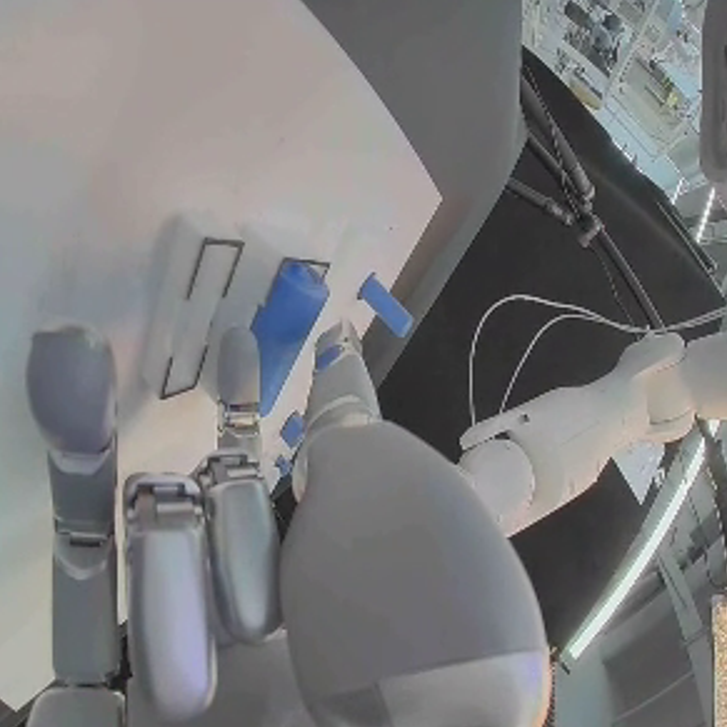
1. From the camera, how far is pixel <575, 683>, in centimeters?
160.2
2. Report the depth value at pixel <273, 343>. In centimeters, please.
13.3
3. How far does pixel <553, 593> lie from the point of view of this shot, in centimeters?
91.6
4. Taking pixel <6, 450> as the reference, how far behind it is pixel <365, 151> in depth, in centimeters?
9.8
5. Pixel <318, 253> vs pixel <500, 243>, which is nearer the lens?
pixel <318, 253>
